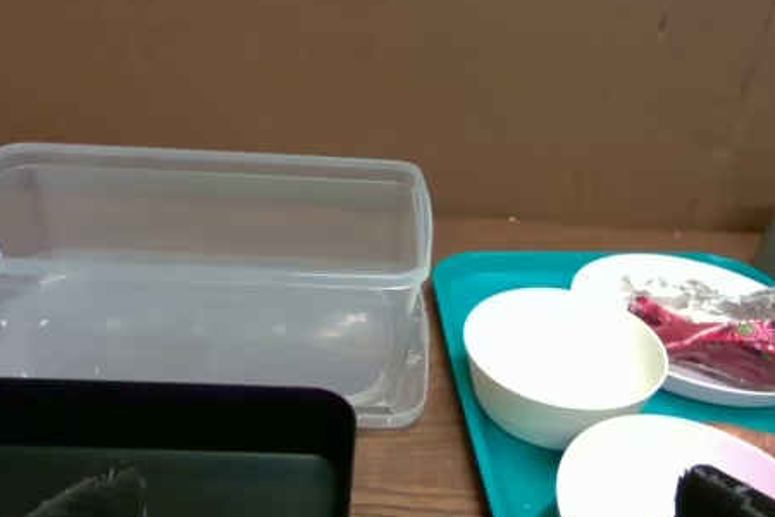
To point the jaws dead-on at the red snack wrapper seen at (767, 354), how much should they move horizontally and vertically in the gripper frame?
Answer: Right by 21.5 centimetres, then down by 11.1 centimetres
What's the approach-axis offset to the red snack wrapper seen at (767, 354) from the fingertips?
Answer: 21.5 centimetres
